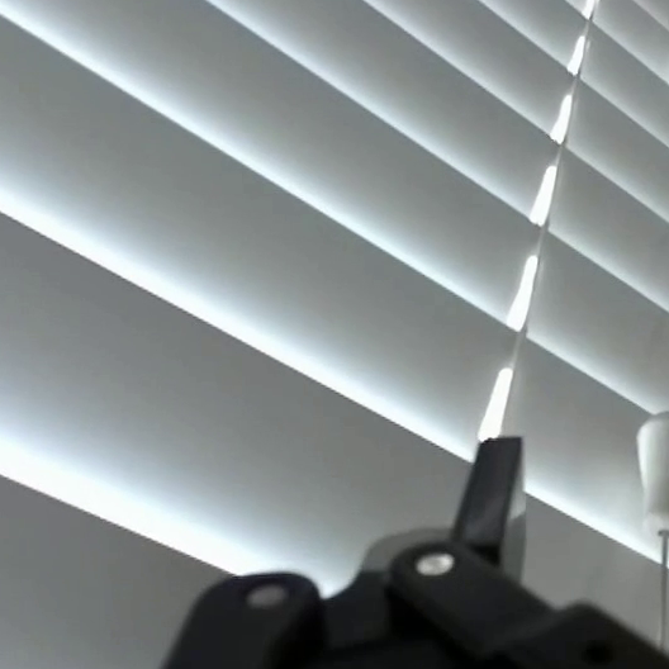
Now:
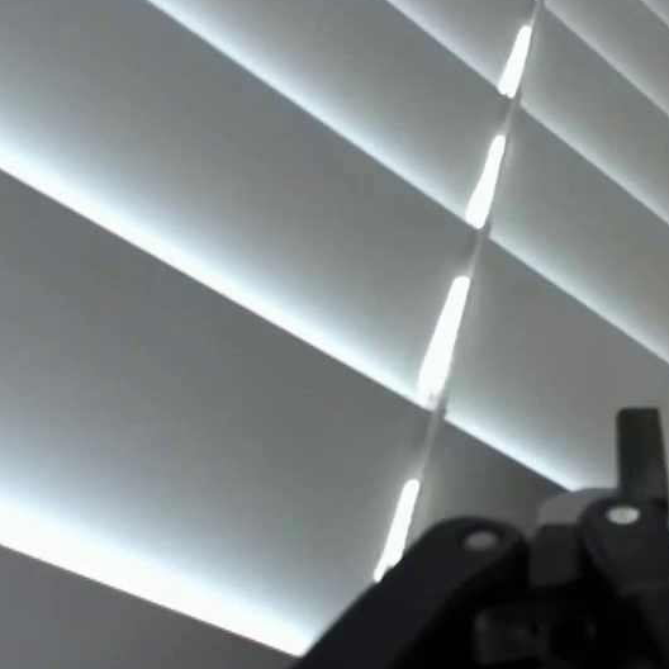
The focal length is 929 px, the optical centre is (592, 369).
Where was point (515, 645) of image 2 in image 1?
on the gripper
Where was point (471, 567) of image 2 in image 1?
on the gripper
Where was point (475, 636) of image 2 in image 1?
on the gripper
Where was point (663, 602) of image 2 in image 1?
on the gripper
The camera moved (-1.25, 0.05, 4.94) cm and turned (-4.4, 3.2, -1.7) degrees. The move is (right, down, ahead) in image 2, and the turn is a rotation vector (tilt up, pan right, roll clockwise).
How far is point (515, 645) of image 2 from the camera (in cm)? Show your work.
In image 1: it moves with the camera, so can't triangulate
Depth by eye ≈ 11.6 cm
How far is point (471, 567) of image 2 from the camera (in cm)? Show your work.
In image 1: it moves with the camera, so can't triangulate
Depth by eye ≈ 11.1 cm
